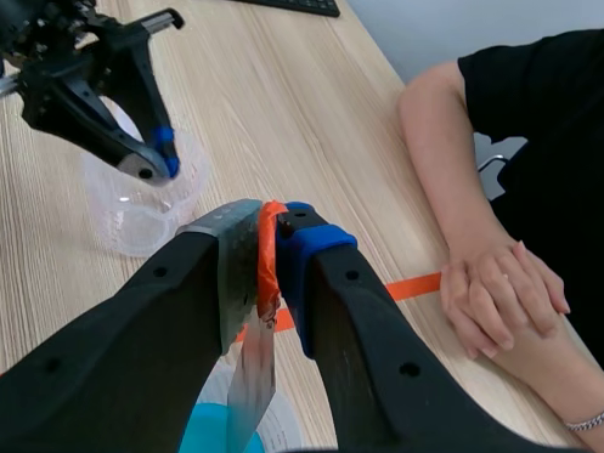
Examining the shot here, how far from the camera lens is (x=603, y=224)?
1.800ft

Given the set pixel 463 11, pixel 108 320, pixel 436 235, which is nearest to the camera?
pixel 108 320

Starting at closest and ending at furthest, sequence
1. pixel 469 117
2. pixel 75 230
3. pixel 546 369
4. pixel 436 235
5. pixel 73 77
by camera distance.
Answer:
1. pixel 73 77
2. pixel 75 230
3. pixel 546 369
4. pixel 436 235
5. pixel 469 117

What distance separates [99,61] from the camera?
0.904 feet

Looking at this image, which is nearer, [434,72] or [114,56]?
[114,56]

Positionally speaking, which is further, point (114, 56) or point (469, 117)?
point (469, 117)

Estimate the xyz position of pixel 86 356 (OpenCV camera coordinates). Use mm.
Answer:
(-29, 18, 66)

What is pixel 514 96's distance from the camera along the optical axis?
0.583 m

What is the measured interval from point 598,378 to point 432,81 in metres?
0.403

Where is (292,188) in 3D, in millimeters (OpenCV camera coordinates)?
(-10, -42, 525)

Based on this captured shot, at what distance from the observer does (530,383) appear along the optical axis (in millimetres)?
465

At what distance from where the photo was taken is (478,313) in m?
0.434

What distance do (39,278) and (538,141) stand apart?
576mm

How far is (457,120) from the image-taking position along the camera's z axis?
0.599m

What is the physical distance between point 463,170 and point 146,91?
401 millimetres

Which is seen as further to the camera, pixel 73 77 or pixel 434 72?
pixel 434 72

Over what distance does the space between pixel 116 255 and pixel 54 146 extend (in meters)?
0.130

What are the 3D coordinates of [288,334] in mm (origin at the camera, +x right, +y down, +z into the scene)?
(-11, 94, 421)

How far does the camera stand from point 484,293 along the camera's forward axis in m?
0.435

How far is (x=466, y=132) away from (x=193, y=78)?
0.346 m

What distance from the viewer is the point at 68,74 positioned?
9.93 inches

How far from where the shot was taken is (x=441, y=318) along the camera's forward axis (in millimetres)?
493

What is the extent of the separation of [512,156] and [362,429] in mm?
895
